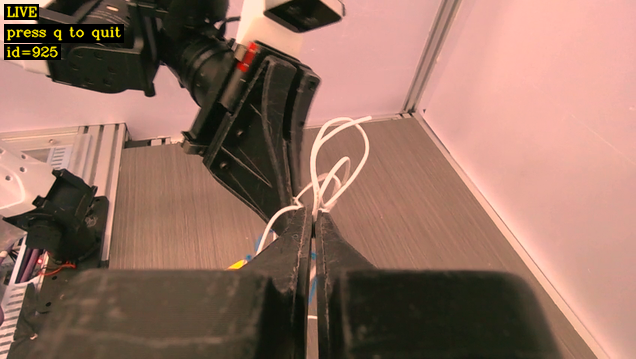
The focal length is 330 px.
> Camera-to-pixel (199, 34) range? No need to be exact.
0.26m
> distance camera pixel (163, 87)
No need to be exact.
0.69m
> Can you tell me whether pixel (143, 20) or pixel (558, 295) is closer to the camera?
pixel (143, 20)
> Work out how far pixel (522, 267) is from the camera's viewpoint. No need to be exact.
0.59m
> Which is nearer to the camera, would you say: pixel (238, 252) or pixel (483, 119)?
pixel (238, 252)
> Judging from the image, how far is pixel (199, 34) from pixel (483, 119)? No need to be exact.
0.62m
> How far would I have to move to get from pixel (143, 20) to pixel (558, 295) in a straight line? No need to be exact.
0.72m
